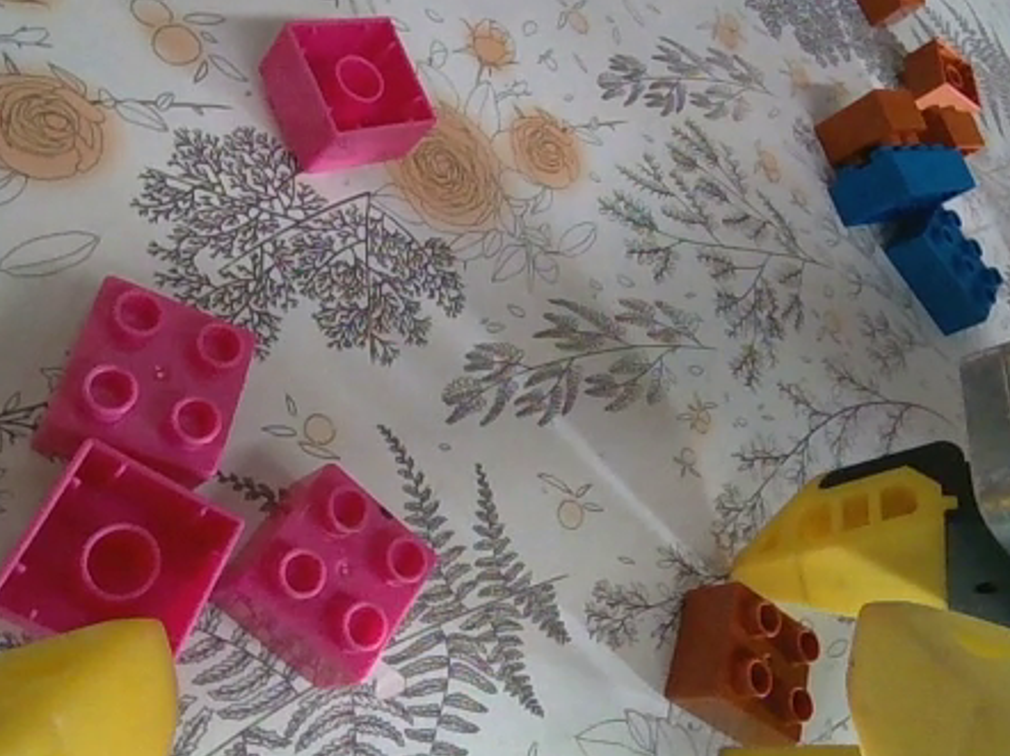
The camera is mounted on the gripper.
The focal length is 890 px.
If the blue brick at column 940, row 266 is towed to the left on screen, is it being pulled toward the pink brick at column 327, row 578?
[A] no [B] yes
[B] yes
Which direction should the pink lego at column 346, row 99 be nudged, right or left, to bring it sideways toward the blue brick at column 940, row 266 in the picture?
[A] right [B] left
[A] right
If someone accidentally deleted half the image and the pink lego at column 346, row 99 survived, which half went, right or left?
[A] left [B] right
[B] right
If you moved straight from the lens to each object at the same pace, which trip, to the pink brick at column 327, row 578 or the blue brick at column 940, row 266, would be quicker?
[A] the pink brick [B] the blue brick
[A] the pink brick
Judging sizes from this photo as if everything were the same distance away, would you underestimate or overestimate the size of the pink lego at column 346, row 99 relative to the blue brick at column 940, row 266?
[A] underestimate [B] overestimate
[B] overestimate
